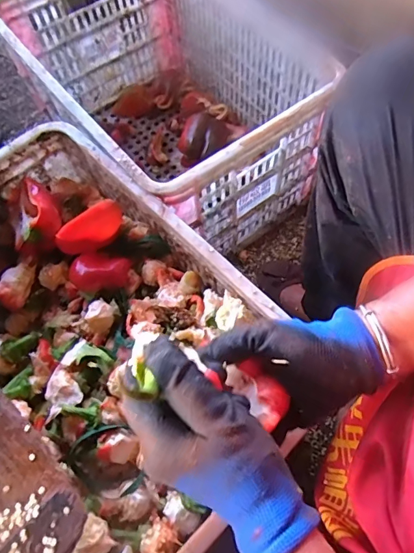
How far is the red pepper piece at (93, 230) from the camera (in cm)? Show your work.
Edges: (61, 251), (121, 210)
Real size ≈ 9.6 cm
Size in the image = √((121 − 61)² + (251 − 210)²) = 73 px
Focal length ≈ 430 px
Distance from the camera = focal length × real size / size in the image = 430 × 9.6 / 73 = 56.5 cm
